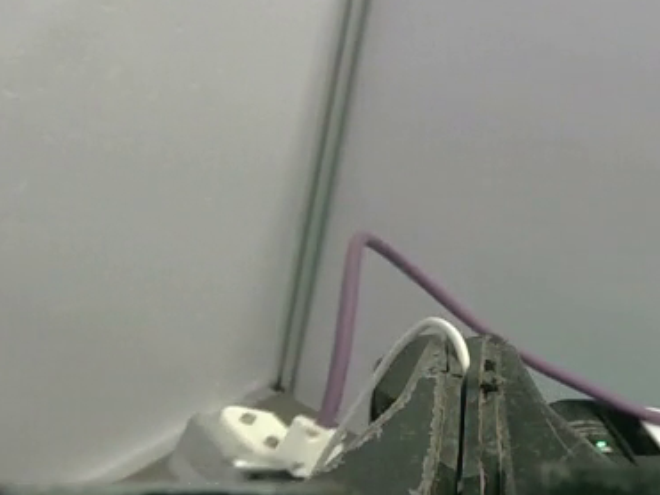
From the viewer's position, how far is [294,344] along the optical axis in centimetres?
121.0

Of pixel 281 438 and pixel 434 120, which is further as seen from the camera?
pixel 434 120

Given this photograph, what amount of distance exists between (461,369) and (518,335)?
90.1 centimetres

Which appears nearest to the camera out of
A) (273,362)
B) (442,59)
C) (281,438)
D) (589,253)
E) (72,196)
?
(281,438)

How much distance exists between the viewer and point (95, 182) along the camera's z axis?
0.827m

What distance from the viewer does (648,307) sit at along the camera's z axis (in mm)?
875

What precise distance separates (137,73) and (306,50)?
255mm

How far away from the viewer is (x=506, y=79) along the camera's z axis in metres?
0.925

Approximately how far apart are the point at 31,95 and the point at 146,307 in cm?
29.8

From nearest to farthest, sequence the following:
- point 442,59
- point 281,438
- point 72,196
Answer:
1. point 281,438
2. point 72,196
3. point 442,59

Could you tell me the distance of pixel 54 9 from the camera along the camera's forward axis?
72.2 cm

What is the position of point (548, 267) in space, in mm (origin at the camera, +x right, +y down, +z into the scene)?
(277, 26, 945)

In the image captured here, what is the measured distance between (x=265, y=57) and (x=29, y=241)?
337 millimetres

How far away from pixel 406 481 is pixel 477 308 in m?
0.962

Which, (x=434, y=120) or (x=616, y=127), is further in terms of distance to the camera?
(x=434, y=120)

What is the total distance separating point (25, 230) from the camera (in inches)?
31.00

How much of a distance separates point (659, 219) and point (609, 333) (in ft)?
0.524

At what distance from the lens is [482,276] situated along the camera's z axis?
100.4 centimetres

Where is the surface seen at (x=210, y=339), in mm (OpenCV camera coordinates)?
(-151, 122, 1071)

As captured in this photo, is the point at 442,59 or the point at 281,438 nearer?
the point at 281,438

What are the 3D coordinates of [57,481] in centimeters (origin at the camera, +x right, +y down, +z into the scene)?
(-30.1, 26.6, 94.6)

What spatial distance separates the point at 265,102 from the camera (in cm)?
97.9

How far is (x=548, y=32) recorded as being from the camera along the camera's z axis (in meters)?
0.881
